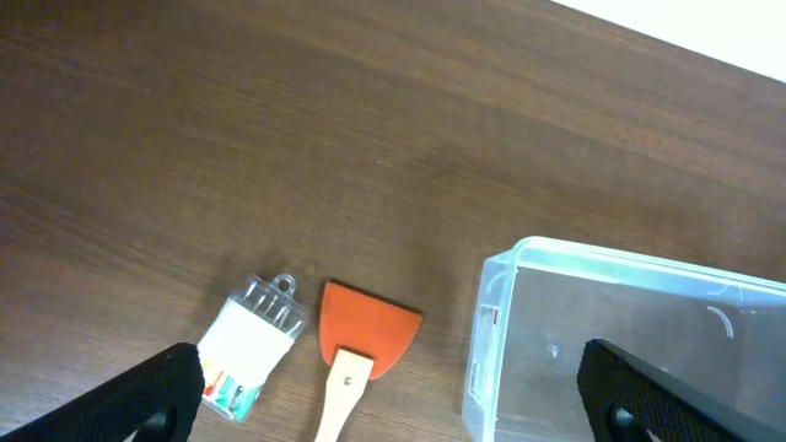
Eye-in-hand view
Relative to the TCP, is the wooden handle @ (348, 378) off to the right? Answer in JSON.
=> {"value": false}
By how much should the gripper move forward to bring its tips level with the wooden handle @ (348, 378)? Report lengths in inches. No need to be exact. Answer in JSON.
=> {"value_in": 7}
